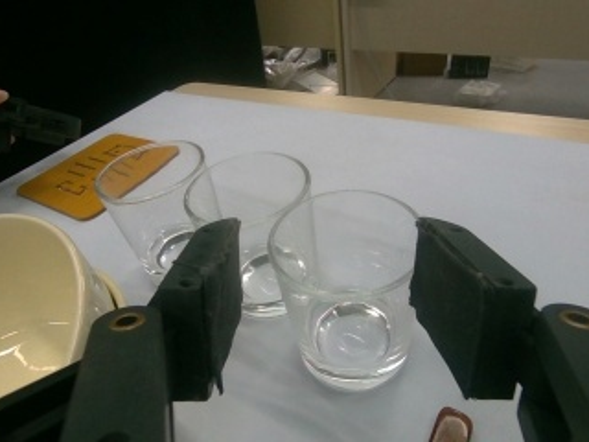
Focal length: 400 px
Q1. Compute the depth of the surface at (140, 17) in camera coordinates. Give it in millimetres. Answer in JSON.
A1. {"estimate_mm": 1090}

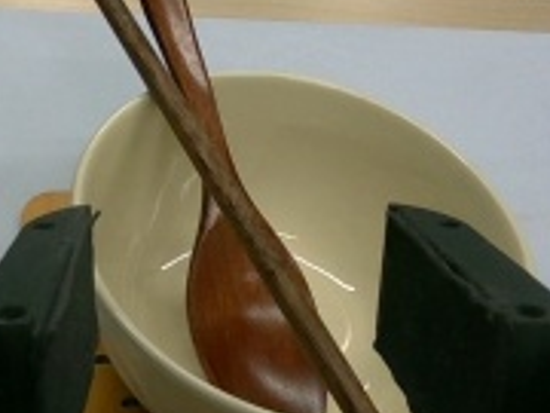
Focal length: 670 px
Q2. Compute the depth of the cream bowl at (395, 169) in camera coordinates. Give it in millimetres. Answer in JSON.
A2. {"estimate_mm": 219}

